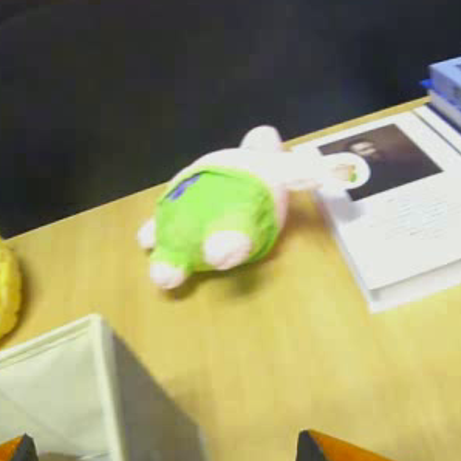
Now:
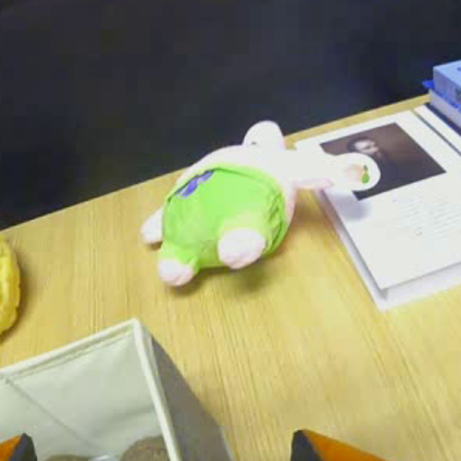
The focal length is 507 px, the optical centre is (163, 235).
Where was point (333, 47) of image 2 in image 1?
[333, 50]
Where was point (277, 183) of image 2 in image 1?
[265, 184]
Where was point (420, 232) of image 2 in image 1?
[414, 232]
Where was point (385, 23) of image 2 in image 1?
[385, 25]
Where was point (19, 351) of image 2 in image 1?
[16, 354]
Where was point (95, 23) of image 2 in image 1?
[94, 33]
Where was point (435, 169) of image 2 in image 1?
[433, 168]
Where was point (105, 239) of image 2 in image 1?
[106, 245]
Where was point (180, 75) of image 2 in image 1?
[180, 82]
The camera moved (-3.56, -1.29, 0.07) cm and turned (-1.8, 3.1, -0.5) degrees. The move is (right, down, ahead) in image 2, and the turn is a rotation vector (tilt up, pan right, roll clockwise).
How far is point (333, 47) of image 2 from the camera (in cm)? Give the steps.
Same point in image 1: (333, 50)
Lens distortion: too large to triangulate
Depth ≈ 67.5 cm
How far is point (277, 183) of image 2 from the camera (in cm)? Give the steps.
Same point in image 1: (265, 184)
Lens distortion: too large to triangulate
Depth ≈ 45.6 cm
